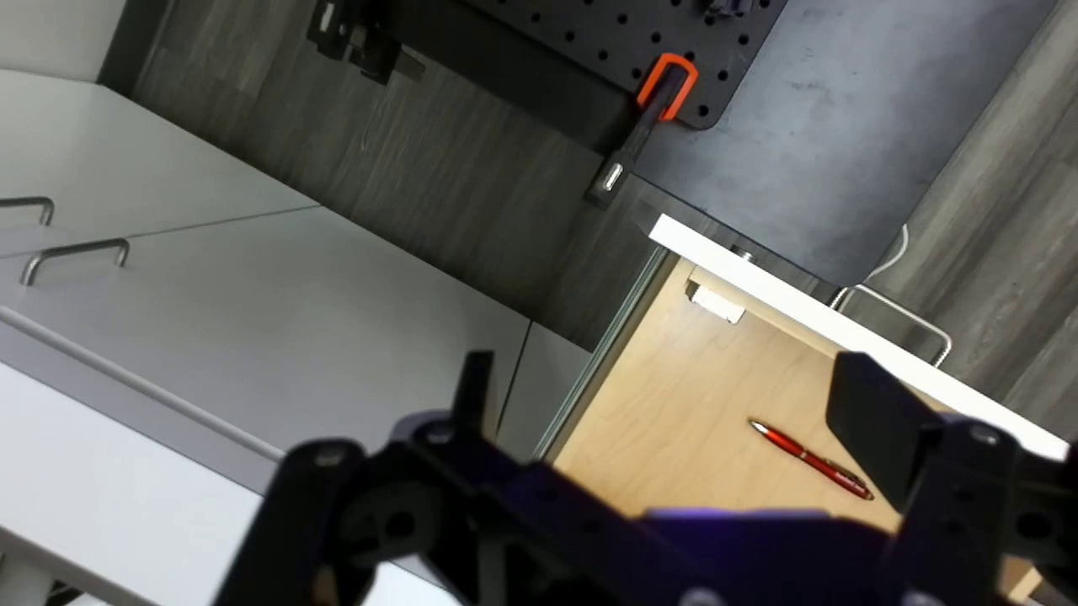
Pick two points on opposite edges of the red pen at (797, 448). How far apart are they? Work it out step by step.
Real size ≈ 13.5 cm
Opposite edges: (750, 419), (873, 496)
Apparent size = √((873 - 750)² + (496 - 419)²) = 145 px
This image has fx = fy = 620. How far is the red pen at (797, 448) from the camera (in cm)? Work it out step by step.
Distance from the camera = focal length · real size / apparent size = 620 · 13.5 / 145 = 57.7 cm
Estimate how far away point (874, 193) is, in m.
0.431
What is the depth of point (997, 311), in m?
1.193
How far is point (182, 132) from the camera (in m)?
1.178
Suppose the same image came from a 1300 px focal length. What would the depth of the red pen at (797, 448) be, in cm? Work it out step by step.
Distance from the camera = focal length · real size / apparent size = 1300 · 13.5 / 145 = 121.0 cm
